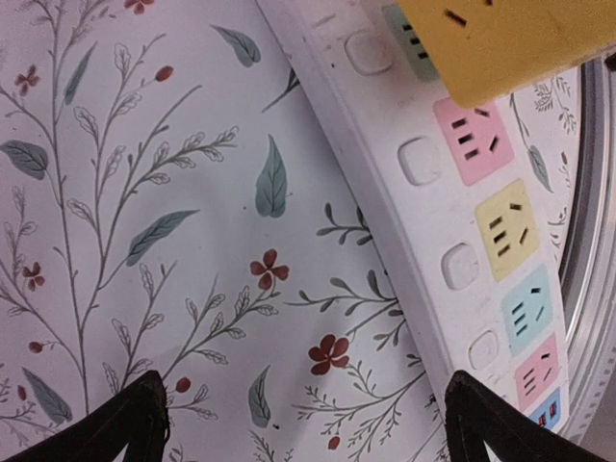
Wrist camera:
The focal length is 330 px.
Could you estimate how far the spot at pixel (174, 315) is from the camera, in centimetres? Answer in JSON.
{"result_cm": 12.0}
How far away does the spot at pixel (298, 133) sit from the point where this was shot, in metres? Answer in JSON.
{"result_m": 0.128}
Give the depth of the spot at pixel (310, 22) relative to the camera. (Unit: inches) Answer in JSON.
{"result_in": 3.8}
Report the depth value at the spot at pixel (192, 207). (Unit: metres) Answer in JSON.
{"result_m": 0.120}
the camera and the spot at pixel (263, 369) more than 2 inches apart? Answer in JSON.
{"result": true}
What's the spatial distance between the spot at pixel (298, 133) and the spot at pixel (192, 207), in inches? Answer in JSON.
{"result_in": 2.0}
